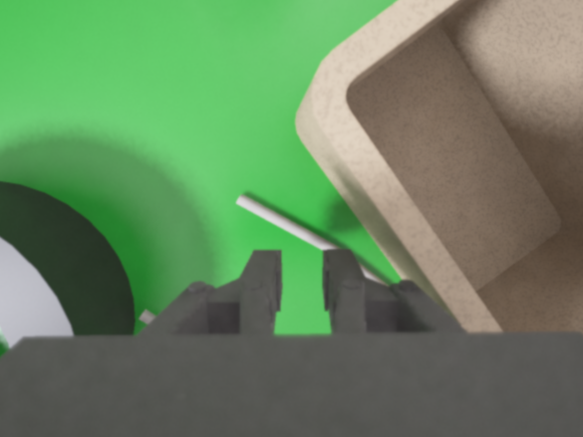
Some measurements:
Is it the case that pixel (572, 159) lies farther from the camera than the bin @ (533, 159)?
Nope
Which of pixel (271, 5) or pixel (438, 4) is the shorter distance from the camera?
pixel (438, 4)
Estimate depth: pixel (37, 114). In mm, please. Leave out the unit.
158
In this picture, how far from the camera is pixel (147, 23), in mm? Leave out the unit.
154
What's the depth to pixel (467, 115), in mm? Leave out the unit.
162
Check whether the distance from the camera to pixel (196, 176) is below 300 mm.
Yep
